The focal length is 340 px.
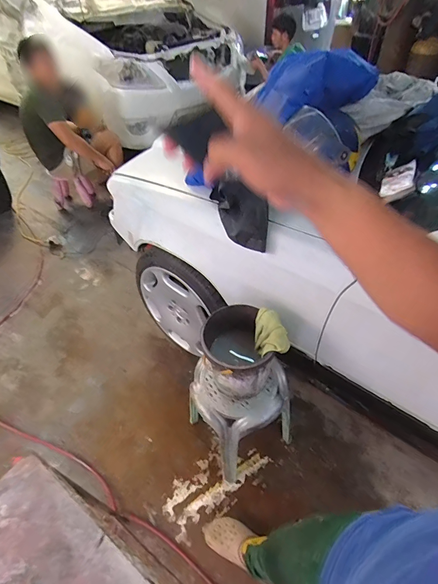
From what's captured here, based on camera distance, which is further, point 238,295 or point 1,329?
point 1,329

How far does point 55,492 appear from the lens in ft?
2.17

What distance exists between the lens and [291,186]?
0.986ft

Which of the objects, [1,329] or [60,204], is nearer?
[1,329]

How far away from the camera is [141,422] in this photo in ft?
4.75

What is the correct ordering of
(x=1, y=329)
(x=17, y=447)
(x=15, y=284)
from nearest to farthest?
(x=17, y=447) < (x=1, y=329) < (x=15, y=284)

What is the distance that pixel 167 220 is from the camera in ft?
4.05

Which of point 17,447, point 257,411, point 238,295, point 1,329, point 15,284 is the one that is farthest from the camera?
point 15,284

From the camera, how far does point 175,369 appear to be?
5.228 feet

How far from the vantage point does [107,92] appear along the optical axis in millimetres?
2473

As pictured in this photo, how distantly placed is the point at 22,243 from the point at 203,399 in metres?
1.85

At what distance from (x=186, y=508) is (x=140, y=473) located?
0.22m

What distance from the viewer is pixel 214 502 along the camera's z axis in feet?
4.12

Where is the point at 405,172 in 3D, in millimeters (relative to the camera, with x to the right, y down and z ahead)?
(560, -359, 1019)

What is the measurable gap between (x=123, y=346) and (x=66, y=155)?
4.482 ft

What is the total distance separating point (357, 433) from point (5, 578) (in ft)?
4.13

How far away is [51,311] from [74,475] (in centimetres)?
91.0

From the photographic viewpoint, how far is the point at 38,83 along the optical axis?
1.94 m

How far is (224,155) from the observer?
28.7 centimetres

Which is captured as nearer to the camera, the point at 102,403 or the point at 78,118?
the point at 102,403

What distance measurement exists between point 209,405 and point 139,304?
944 millimetres

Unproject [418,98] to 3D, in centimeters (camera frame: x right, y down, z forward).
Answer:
(77.2, -74.8, 131.3)

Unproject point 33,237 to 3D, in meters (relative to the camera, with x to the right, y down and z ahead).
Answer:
(-1.256, -0.368, 2.298)
